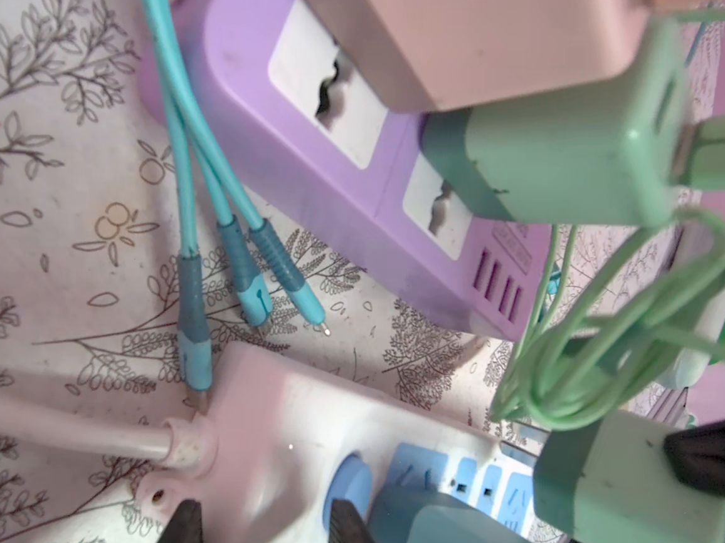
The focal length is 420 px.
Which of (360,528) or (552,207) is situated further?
(552,207)

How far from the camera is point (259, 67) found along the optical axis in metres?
0.078

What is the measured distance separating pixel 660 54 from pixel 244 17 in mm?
76

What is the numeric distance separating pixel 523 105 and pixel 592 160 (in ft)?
0.056

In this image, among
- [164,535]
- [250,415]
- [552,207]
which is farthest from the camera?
[552,207]

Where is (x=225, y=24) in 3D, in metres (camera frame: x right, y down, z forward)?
(-0.025, -0.041, 0.072)

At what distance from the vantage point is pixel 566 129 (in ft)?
0.313

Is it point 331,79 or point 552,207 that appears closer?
point 331,79

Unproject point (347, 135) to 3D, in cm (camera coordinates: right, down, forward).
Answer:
(-0.4, -2.9, 9.9)

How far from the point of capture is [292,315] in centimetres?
13.2

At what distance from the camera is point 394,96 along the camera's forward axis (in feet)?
0.334

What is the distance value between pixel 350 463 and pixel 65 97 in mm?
106

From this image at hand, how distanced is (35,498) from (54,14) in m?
0.097

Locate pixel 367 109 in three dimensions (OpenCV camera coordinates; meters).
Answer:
(0.000, -0.035, 0.102)

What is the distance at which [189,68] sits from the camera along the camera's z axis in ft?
0.241

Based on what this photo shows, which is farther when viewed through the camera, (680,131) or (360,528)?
(680,131)

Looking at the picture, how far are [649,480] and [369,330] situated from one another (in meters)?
0.094

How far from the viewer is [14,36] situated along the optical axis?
0.069 m

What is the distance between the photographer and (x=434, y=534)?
11.3 centimetres

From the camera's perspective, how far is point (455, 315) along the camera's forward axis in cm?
16.9

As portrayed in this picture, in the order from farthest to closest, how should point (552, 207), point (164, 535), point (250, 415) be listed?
point (552, 207) → point (250, 415) → point (164, 535)

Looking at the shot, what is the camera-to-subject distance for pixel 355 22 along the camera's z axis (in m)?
0.083

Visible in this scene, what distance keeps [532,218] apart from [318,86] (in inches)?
2.81
